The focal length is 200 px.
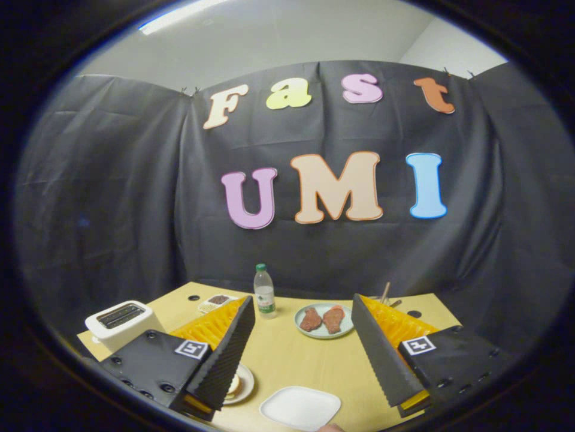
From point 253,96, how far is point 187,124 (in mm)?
463

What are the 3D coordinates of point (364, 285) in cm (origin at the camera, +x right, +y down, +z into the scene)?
(32.8, 34.6, 75.0)

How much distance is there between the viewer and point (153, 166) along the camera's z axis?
858mm

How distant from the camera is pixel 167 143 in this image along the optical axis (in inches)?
36.45

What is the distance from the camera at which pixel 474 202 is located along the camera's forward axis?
1.915 ft

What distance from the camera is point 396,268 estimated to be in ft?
2.322

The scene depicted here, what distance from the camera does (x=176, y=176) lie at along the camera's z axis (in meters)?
0.990

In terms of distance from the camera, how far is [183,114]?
1.000 m

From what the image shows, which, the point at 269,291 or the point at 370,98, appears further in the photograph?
the point at 370,98

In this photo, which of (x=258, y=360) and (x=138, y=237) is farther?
(x=138, y=237)

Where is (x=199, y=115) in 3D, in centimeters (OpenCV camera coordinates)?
(-56.4, -71.4, 97.9)

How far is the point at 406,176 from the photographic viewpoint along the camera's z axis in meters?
0.681

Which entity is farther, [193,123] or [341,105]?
[193,123]

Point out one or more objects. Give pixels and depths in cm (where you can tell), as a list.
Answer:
- white plate [300, 408]
- wooden table [300, 360]: 36.1 cm
- ceiling strip light [182, 14]

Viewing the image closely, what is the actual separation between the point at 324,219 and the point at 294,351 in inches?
22.21

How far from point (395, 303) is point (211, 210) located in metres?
0.955

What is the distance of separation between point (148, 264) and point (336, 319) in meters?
0.923

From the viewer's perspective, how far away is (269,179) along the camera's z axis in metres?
0.834
